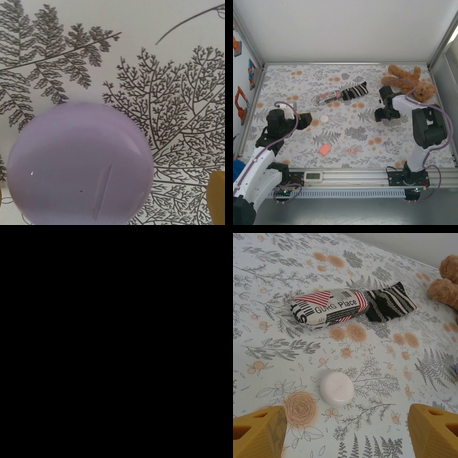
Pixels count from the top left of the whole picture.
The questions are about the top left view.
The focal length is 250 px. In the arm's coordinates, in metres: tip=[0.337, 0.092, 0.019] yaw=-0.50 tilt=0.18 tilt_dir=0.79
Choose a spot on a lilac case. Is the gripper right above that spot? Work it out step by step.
Lilac case: at (80, 167)
Where the gripper would land: (104, 184)
Error right in the image ≈ -0.008 m
Error up in the image ≈ 0.016 m
Image right, in the arm's axes = (cos(yaw), sin(yaw)) = (cos(-0.50), sin(-0.50)) = (0.878, -0.479)
Image up, in the arm's axes = (-sin(yaw), cos(yaw)) = (0.479, 0.878)
Move = error right × image right + error up × image up = -0.008 × (0.878, -0.479) + 0.016 × (0.479, 0.878) = (0.001, 0.018) m
New position = tip + move = (0.337, 0.092) + (0.001, 0.018) = (0.338, 0.110) m
Distance to move = √(0.001² + 0.018²) = 0.018 m
Lined up (within 0.02 m)? 0.018 < 0.02, so yes
